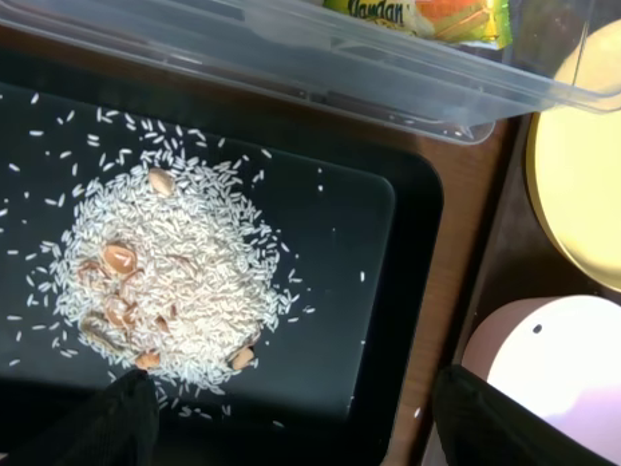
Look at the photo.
- please estimate depth for the surface at (40, 335)
Report lengths in cm. Number only.
= 23.4
- Is the surface at (40, 157) less than 50 cm away from where the picture was taken? True or false?
= true
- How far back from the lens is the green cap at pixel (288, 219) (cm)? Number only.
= not visible
- In the actual world, the surface at (196, 414) is how far from the rice at pixel (174, 268) (cm)? Number only.
= 9.0
- Find a black tray. Give the pixel, then the depth in cm.
= (415, 303), 24.8 cm
